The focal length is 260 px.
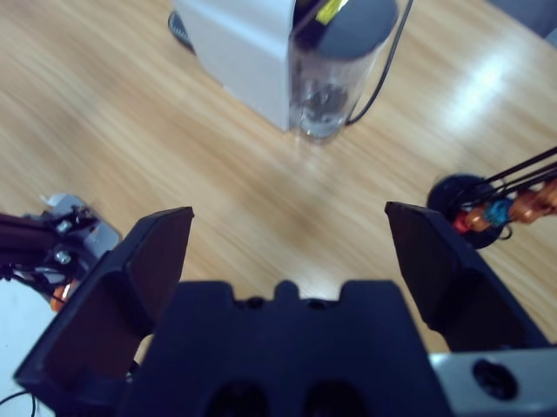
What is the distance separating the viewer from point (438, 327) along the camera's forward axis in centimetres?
8.5

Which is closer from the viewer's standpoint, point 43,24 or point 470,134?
point 470,134

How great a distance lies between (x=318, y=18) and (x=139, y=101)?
31.6cm

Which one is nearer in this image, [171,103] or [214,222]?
[214,222]

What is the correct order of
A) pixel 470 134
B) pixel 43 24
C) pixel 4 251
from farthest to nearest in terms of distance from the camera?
pixel 43 24 → pixel 470 134 → pixel 4 251

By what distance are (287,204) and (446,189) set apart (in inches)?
9.12

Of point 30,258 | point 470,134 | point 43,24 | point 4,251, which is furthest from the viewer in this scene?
point 43,24

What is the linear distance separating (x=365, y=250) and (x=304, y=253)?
3.48 inches

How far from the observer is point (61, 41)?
0.43m

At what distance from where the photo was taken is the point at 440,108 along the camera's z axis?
1.324 feet

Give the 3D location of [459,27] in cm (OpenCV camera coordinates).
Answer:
(29.4, -32.8, 42.7)

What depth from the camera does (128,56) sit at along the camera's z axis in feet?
1.39

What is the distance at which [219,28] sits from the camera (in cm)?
28.4

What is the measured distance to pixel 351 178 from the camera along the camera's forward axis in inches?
15.24

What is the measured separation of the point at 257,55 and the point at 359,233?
0.850ft

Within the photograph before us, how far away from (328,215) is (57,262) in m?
0.36

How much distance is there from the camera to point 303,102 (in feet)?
1.03

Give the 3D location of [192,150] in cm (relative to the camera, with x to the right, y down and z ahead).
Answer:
(-14.2, -10.7, 39.6)

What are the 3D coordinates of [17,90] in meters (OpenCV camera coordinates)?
(-0.453, -0.220, 0.416)

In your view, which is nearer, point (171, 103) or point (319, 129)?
point (319, 129)

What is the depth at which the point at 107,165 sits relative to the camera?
392 mm

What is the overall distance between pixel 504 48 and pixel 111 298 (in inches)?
24.68

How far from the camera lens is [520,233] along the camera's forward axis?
0.37 metres
